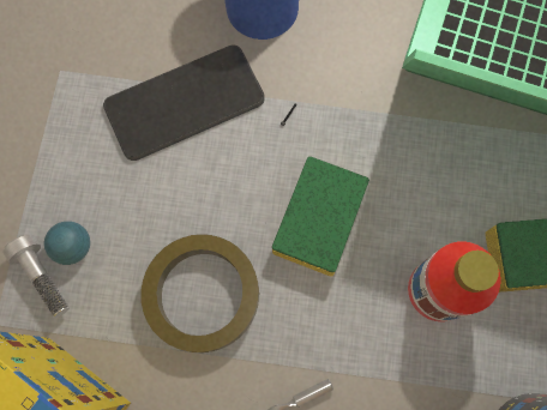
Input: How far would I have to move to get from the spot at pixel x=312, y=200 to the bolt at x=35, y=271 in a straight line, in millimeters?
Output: 256
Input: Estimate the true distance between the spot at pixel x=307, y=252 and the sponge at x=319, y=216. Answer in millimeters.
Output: 35
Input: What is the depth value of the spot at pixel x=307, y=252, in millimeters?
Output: 568
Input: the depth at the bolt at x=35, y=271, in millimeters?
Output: 576
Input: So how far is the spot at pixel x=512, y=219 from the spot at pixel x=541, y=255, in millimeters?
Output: 58
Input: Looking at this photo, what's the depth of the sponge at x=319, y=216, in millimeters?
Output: 576
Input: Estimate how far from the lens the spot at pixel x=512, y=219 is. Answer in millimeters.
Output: 604
